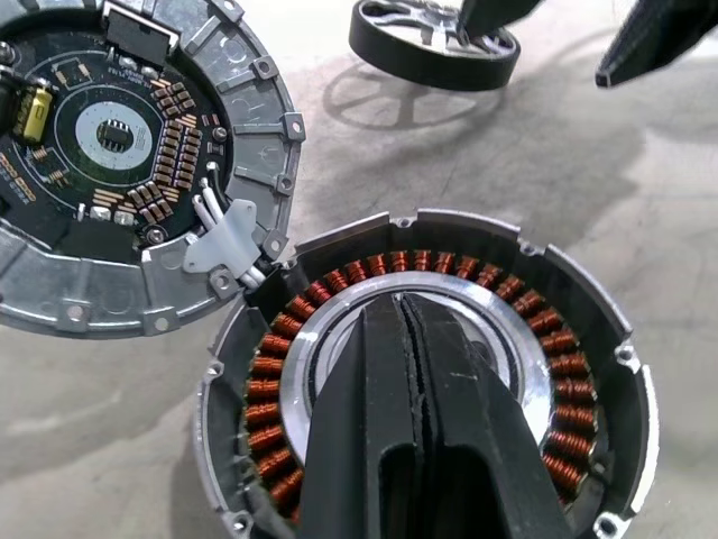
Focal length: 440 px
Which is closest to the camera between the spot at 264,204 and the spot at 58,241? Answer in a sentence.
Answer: Pretty sure it's the spot at 58,241.
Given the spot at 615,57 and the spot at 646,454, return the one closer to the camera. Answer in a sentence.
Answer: The closer one is the spot at 646,454.
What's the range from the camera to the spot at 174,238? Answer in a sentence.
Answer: The camera is 0.109 metres from the spot at 174,238.
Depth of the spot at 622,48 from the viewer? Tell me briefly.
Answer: Estimated at 0.104 metres.
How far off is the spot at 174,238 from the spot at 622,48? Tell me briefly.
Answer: About 0.118 metres, straight-line.
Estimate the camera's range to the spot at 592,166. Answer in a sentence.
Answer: I'd say 0.174 metres.
